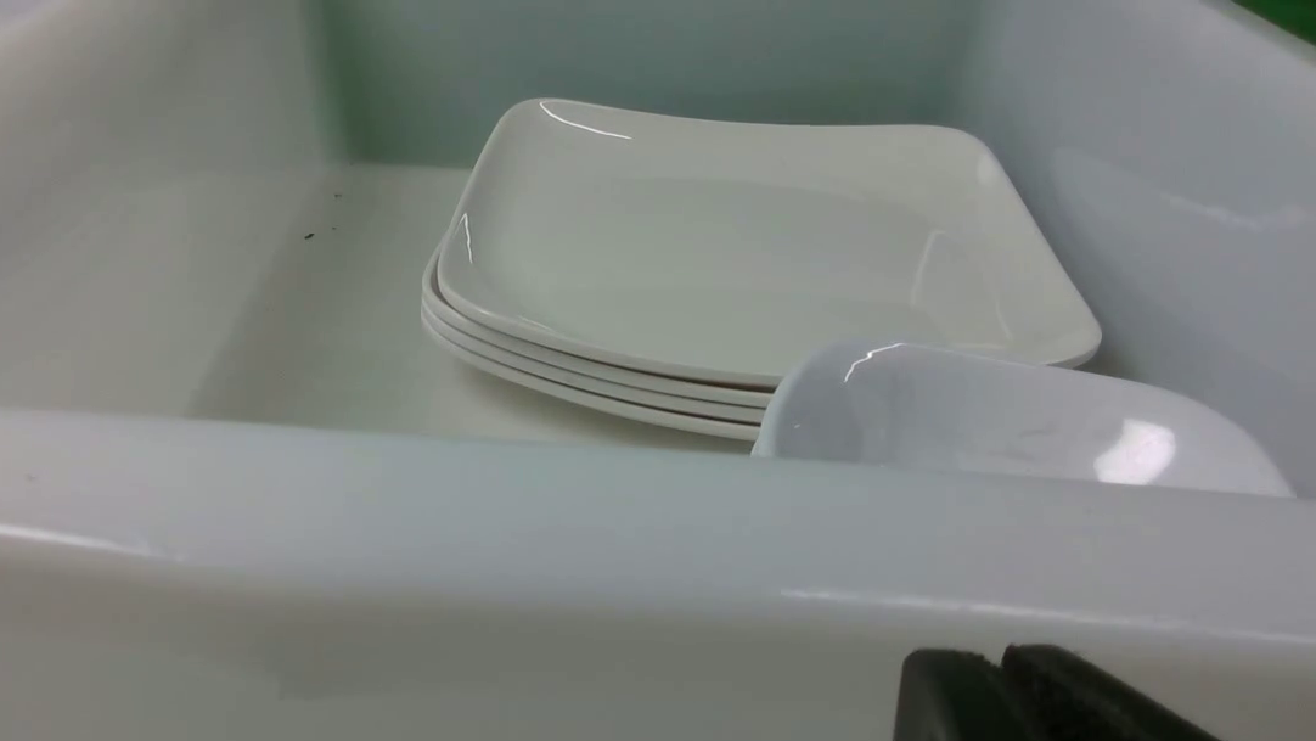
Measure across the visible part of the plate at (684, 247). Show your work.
Physical size ≈ 23.5 cm
Opposite edges: (450, 229), (1065, 273)
Size in pixels = √((1065 − 450)² + (273 − 229)²) = 617 px
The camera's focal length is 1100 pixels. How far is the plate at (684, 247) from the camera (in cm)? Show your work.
Depth = focal length × physical size ÷ size in pixels = 1100 × 23.5 ÷ 617 = 41.9 cm
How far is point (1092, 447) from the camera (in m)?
0.31
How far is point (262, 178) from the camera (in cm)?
47.7
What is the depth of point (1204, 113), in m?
0.36
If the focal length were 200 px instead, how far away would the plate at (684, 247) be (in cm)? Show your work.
Depth = focal length × physical size ÷ size in pixels = 200 × 23.5 ÷ 617 = 7.6 cm
